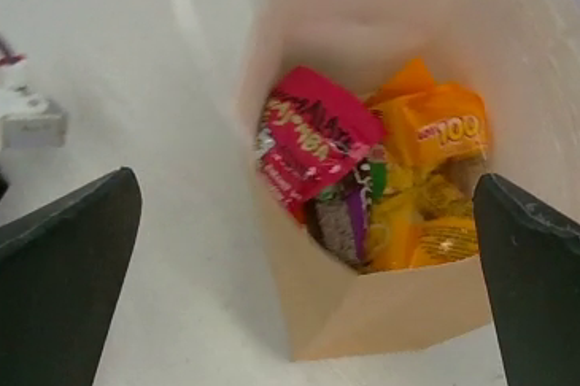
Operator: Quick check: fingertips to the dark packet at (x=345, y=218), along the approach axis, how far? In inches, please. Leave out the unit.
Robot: 4.9
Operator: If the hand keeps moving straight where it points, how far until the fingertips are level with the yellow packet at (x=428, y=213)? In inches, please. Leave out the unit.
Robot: 5.2
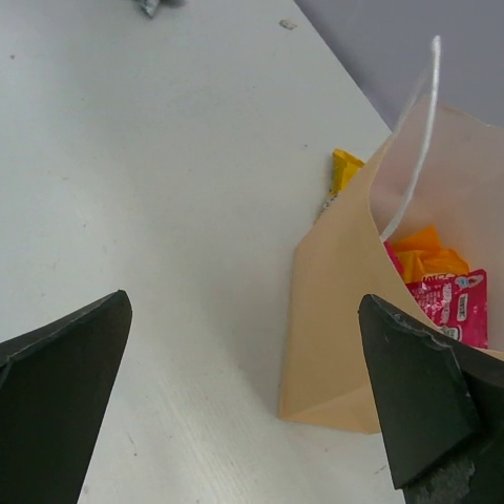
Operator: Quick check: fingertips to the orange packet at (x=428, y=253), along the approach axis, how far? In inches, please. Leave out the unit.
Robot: 6.9
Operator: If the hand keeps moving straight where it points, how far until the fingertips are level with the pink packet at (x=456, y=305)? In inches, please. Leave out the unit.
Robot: 4.5
